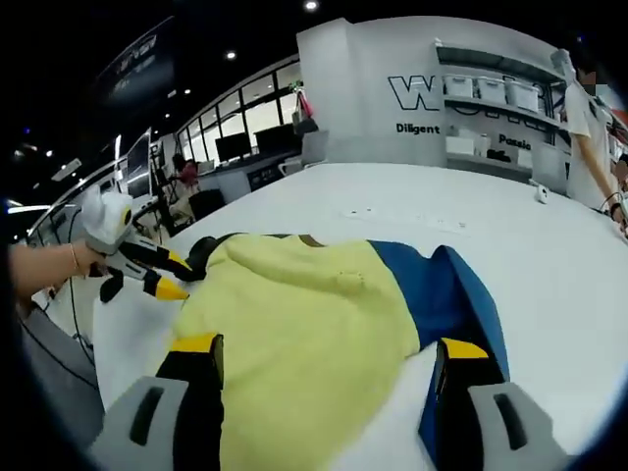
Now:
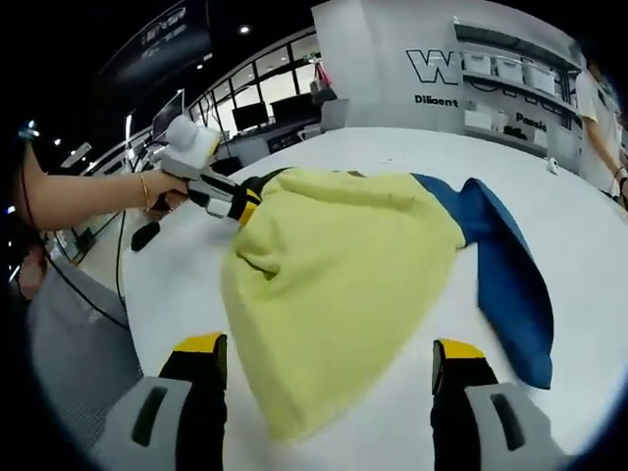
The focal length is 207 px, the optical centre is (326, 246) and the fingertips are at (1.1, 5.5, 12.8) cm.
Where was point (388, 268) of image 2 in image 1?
[316, 384]
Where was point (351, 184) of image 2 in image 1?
[297, 261]
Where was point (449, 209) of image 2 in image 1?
[407, 295]
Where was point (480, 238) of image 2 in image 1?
[440, 336]
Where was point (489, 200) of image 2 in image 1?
[459, 278]
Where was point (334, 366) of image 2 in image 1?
out of view
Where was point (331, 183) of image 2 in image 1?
[276, 259]
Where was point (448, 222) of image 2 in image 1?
[403, 316]
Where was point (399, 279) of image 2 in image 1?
[327, 399]
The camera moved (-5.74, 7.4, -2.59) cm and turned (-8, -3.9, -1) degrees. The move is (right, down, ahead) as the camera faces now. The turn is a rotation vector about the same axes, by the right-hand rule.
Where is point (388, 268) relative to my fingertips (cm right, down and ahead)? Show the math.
In image 1: (316, 384)
Lens distortion: too large to triangulate
Depth ~ 19.0 cm
Right of the camera ~ 5.9 cm
Down from the camera ~ 2.1 cm
Offset = (right, down, depth) - fingertips = (5.9, 2.1, 19.0) - (1.1, 5.5, 12.8) = (4.8, -3.4, 6.2) cm
Would the fingertips close on that exact spot? no
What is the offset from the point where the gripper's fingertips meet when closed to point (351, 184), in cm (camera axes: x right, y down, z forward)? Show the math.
In image 1: (297, 261)
Lens distortion: small
With the camera's turn undone = (297, 261) rotated by (8, 3.9, 1) degrees = (311, 232)
Shift in y = 232 - 184 = 48 px
Pixels from centre = 232 - 246 = -14 px
Depth = (focal length * move down - pixels from centre * move ahead) / shift = (207 * 7.4 - (-14) * (-2.59)) / 48 = (1531.8 - 36.26) / 48 = 1495.54 / 48 = 31.2 cm
Right of the camera ~ 4.0 cm
Down from the camera ~ -9.6 cm
Offset = (right, down, depth) - fingertips = (4.0, -9.6, 31.2) - (1.1, 5.5, 12.8) = (2.9, -15.1, 18.4) cm
Would the fingertips close on that exact spot? no
